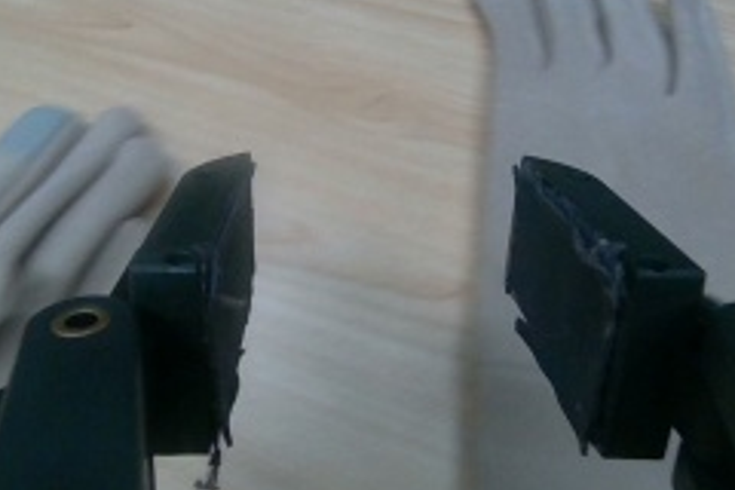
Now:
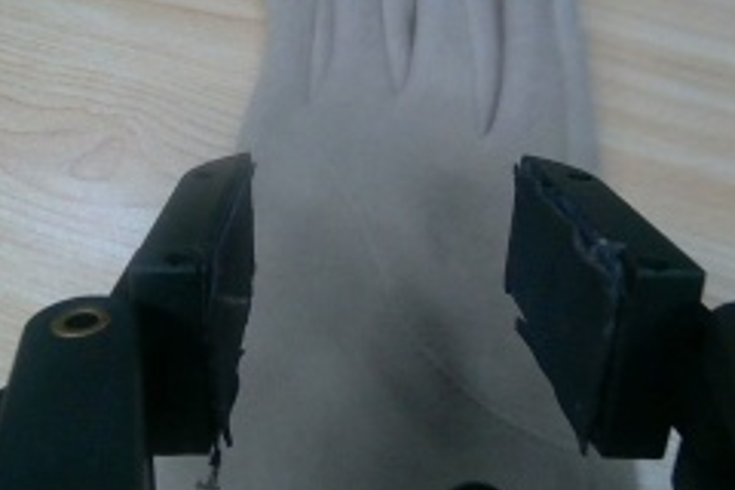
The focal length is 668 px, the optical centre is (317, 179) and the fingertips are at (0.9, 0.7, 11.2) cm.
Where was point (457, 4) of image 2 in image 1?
[632, 14]
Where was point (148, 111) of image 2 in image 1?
[406, 78]
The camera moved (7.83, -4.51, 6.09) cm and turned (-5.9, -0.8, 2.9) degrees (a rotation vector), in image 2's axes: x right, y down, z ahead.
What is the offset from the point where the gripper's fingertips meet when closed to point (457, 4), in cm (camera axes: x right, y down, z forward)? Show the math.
Match in image 1: (632, 14)
Lens distortion: small
Without the rotation = (632, 14) rotated by (5.9, 0.8, -2.9) degrees = (643, -79)
Disparity in x = 643 - 457 = 186 px
Pixels from centre = 643 - 317 = 326 px
Depth = (focal length · move right - pixels from centre · move ahead) / disparity = (668 · 7.83 - 326 · 6.09) / 186 = (5230.44 - 1985.34) / 186 = 3245.1 / 186 = 17.4 cm
Right of the camera = (x - centre x) · depth / focal length = (457 - 317) · 17.4 / 668 = 3.6 cm
Down from the camera = (y - centre y) · depth / focal length = (4 - 179) · 17.4 / 668 = -4.6 cm
Offset = (right, down, depth) - fingertips = (3.6, -4.6, 17.4) - (0.9, 0.7, 11.2) = (2.7, -5.3, 6.2) cm
Between the fingers? no
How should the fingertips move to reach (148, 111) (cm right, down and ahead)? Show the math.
Match in image 1: (406, 78)
Lens distortion: small
Without the rotation = (406, 78) rotated by (5.9, 0.8, -2.9) degrees = (410, 1)
Disparity in x = 410 - 148 = 262 px
Pixels from centre = 410 - 317 = 93 px
Depth = (focal length · move right - pixels from centre · move ahead) / disparity = (668 · 7.83 - 93 · 6.09) / 262 = (5230.44 - 566.37) / 262 = 4664.07 / 262 = 17.8 cm
Right of the camera = (x - centre x) · depth / focal length = (148 - 317) · 17.8 / 668 = -4.5 cm
Down from the camera = (y - centre y) · depth / focal length = (111 - 179) · 17.8 / 668 = -1.8 cm
Offset = (right, down, depth) - fingertips = (-4.5, -1.8, 17.8) - (0.9, 0.7, 11.2) = (-5.4, -2.5, 6.6) cm
Between the fingers? no
